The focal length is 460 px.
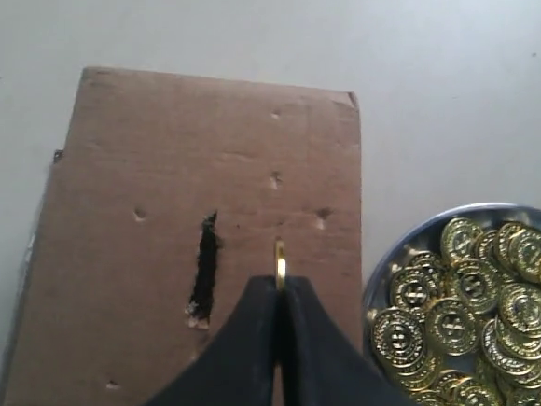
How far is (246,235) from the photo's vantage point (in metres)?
0.20

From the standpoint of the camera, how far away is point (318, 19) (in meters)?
0.37

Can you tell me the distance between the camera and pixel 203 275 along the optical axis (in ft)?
0.64

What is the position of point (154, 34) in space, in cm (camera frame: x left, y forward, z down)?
(9.1, 35.8, -13.2)

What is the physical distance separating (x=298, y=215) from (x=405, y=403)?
0.461 ft

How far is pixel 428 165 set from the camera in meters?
0.33

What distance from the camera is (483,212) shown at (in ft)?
1.01

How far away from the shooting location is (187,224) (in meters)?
0.20

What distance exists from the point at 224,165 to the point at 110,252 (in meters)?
0.06

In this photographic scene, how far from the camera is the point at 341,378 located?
0.07 metres

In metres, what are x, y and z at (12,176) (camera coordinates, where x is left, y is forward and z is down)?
(0.176, 0.319, -0.018)

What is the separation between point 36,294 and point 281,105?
0.14 meters

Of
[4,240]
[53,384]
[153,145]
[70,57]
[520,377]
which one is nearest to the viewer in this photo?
[53,384]

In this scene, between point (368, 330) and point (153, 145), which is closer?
point (153, 145)

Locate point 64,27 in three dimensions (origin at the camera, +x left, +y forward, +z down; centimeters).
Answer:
(15.9, 35.8, -13.6)

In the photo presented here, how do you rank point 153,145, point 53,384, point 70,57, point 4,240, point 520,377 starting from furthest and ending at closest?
1. point 70,57
2. point 4,240
3. point 520,377
4. point 153,145
5. point 53,384

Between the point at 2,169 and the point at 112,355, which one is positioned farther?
the point at 2,169

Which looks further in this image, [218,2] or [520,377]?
[218,2]

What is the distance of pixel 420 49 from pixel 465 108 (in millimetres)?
60

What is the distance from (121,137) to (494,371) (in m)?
0.26

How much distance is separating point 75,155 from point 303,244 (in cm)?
11.0

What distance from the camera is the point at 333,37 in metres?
0.36

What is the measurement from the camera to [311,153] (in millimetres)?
215
